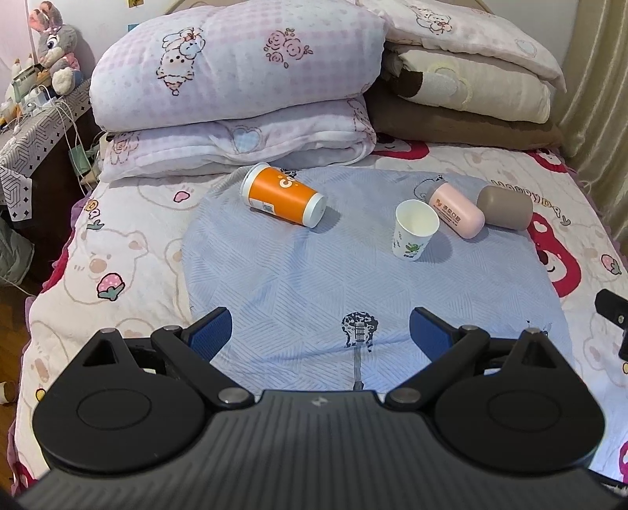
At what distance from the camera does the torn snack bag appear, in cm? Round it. This image doesn't seem to have a torn snack bag in it.
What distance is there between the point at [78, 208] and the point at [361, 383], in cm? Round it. It's about 75 centimetres.
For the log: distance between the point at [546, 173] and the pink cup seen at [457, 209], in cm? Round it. About 49 centimetres.
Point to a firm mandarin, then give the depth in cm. I can't find the firm mandarin in this picture.
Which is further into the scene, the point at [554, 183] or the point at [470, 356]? The farther one is the point at [554, 183].
